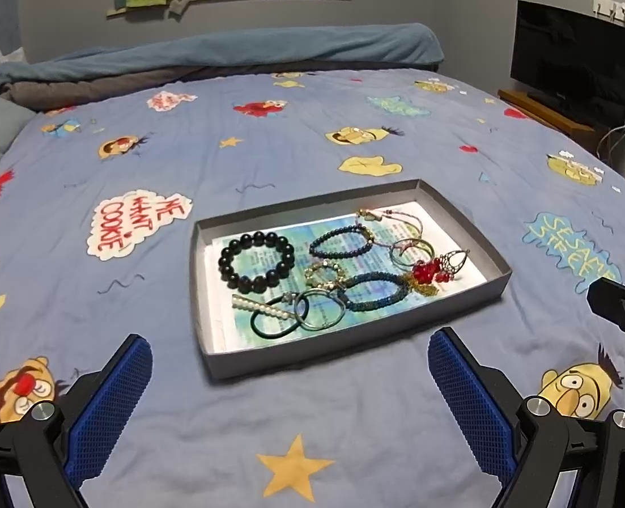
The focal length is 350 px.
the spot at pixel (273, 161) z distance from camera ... 56.1 cm
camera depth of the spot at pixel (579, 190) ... 50.2 cm
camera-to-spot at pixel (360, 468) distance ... 21.3 cm
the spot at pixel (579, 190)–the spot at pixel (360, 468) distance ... 60.7 cm
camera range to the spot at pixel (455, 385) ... 9.3 cm
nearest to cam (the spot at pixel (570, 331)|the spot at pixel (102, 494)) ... the spot at pixel (102, 494)
